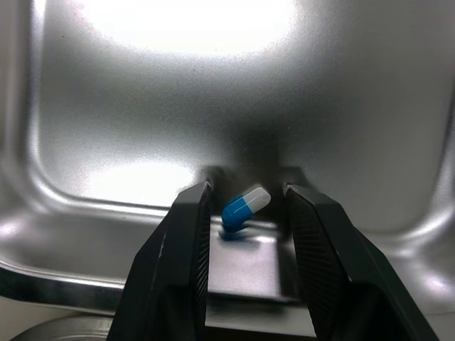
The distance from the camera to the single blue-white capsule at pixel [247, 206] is 4.1 in.
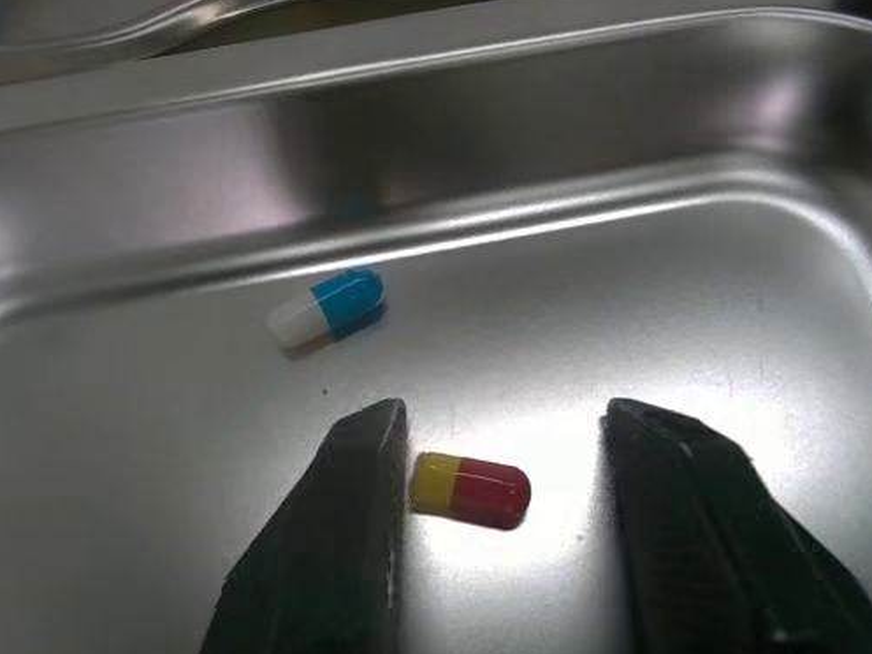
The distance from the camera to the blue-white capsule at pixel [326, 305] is 4.3 in.
